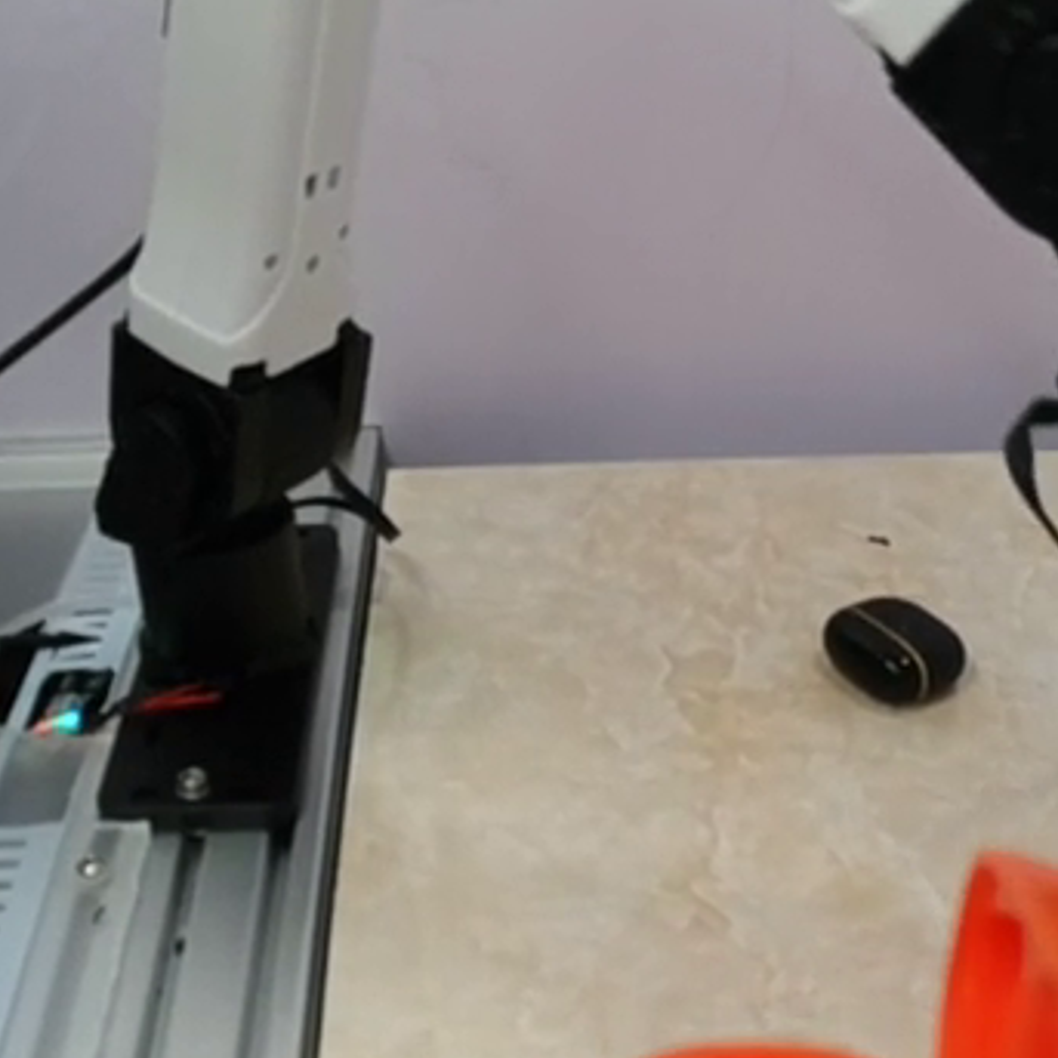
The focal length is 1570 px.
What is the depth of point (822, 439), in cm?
83.3
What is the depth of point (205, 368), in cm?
49.3
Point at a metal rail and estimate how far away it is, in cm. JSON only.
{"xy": [94, 883], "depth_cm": 48.6}
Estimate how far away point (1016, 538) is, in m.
0.713
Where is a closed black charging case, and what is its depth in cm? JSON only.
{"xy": [892, 649], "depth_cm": 59.3}
